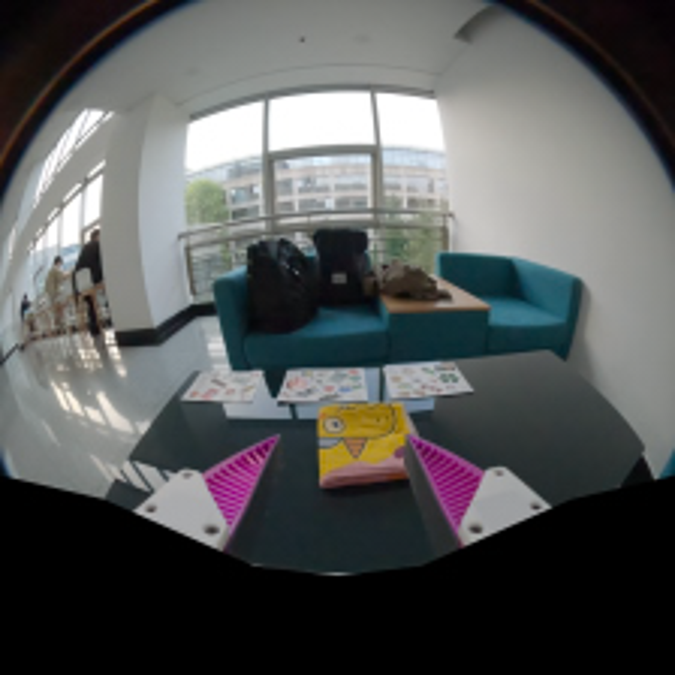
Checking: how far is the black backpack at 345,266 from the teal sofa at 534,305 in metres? About 1.191 metres apart.
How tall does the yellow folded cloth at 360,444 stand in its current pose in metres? It's 0.034 metres tall.
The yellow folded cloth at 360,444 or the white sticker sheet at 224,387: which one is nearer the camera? Looks like the yellow folded cloth.
